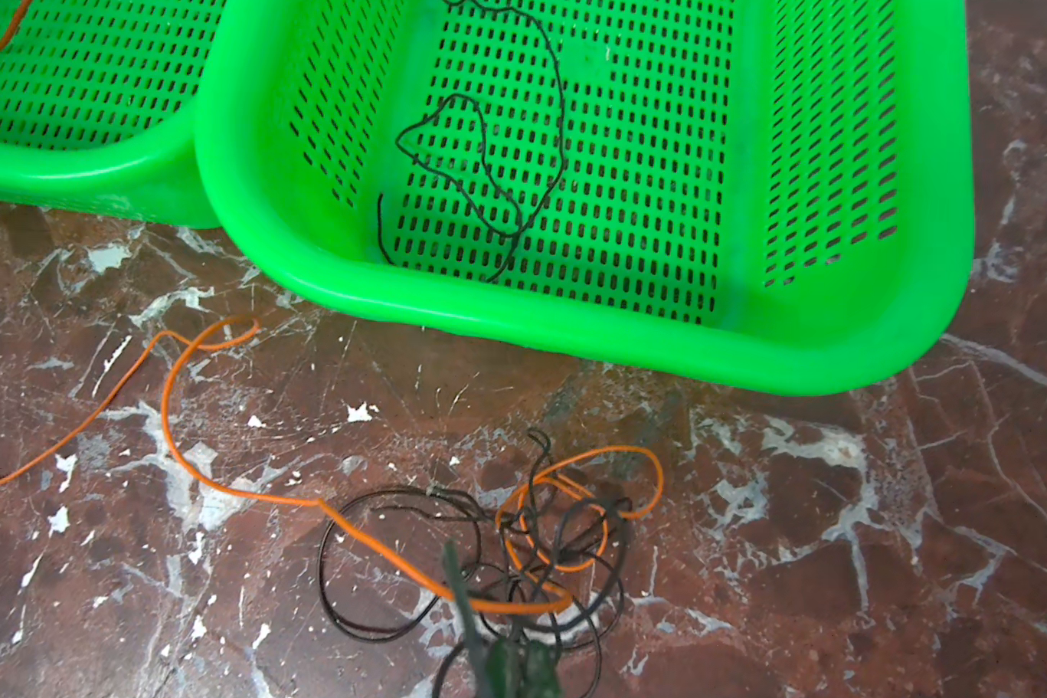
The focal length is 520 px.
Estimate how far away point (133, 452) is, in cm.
24.8
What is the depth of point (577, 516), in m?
0.24
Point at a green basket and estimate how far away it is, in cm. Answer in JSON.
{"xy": [747, 243], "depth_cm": 27.1}
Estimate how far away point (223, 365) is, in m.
0.26
